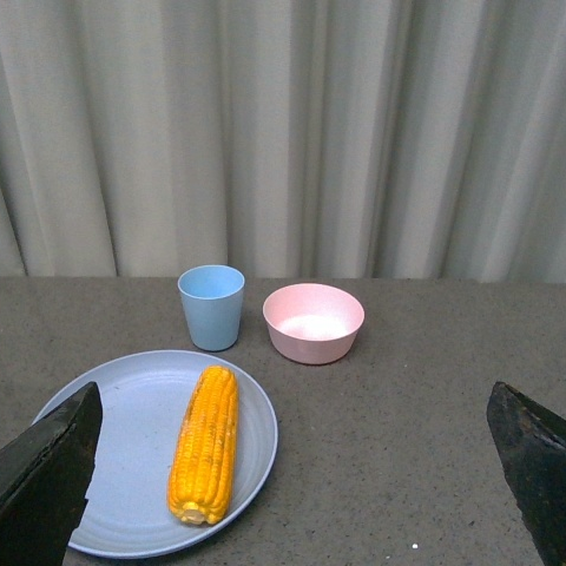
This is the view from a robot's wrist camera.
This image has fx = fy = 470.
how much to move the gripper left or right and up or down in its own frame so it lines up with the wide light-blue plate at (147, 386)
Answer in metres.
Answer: left by 0.115 metres and down by 0.271 metres
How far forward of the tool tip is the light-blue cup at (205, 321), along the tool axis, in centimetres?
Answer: 36.8 centimetres
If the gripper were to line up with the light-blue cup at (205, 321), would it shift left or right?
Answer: left
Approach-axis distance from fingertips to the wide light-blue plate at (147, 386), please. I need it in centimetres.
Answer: 30.5 centimetres
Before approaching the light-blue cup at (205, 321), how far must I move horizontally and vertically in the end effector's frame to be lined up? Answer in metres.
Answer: left by 0.056 metres and down by 0.230 metres
